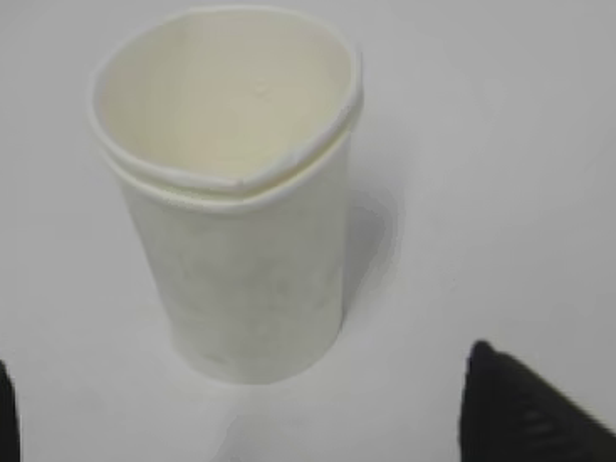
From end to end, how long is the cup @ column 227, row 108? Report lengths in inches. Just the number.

4.1

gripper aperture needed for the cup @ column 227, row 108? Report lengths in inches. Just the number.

2.3

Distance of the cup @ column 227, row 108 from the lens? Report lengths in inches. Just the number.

9.5

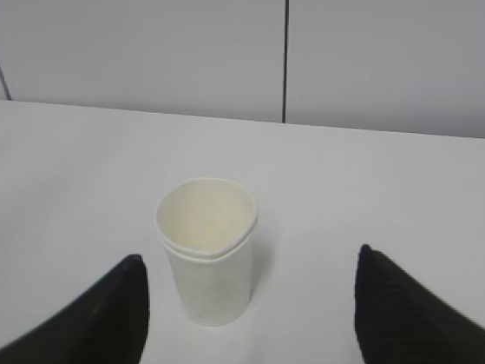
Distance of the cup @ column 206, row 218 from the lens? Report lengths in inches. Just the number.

12.6

